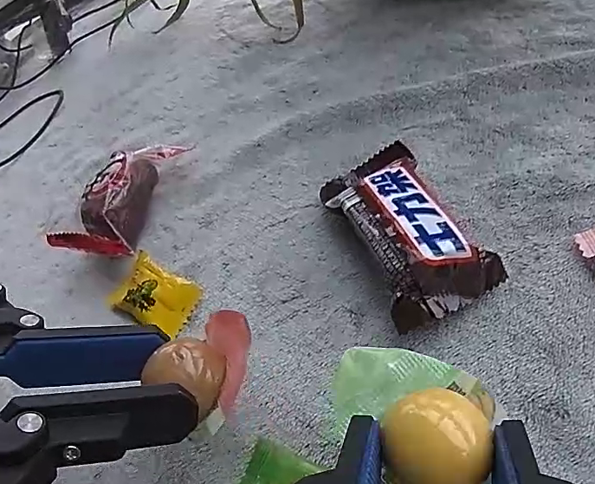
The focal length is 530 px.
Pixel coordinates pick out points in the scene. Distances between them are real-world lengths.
Between the spot at x=88, y=89 and the spot at x=322, y=459, the distance is 37.5 cm.
For the spot at x=289, y=323 versus the spot at x=88, y=89, the deeper object is the spot at x=88, y=89.
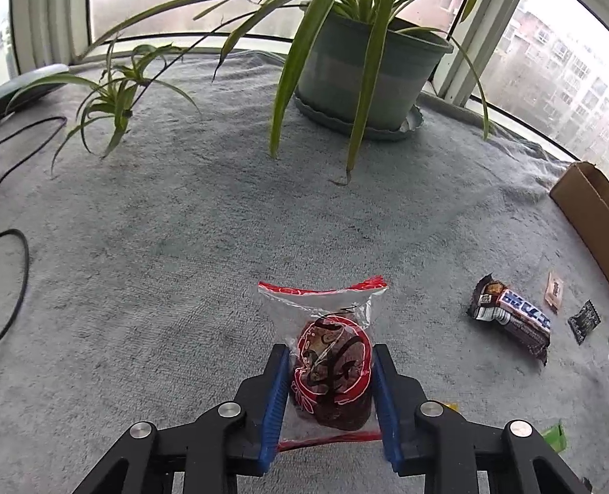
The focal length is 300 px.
Between the spot at x=212, y=375 and the spot at x=268, y=412, the distance is 7.2 cm.
For the spot at x=342, y=468 versus the spot at x=535, y=269, the deeper object is the spot at x=535, y=269.
